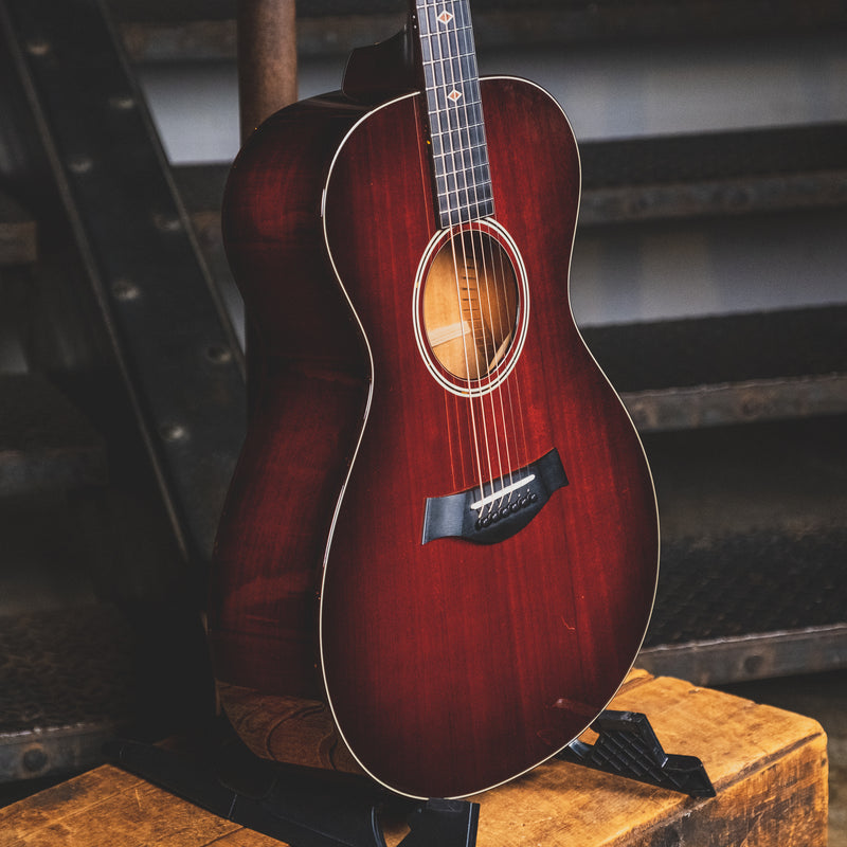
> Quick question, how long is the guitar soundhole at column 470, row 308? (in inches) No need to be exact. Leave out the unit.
4
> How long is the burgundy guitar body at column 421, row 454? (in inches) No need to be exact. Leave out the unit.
19
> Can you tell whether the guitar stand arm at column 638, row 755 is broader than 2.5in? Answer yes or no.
no
